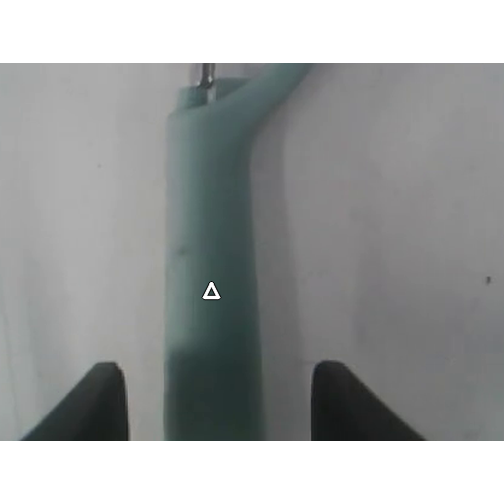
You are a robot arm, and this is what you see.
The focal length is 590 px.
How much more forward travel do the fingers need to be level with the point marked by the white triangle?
Around 1.2 cm
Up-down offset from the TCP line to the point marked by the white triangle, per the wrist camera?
Up: 2.3 cm
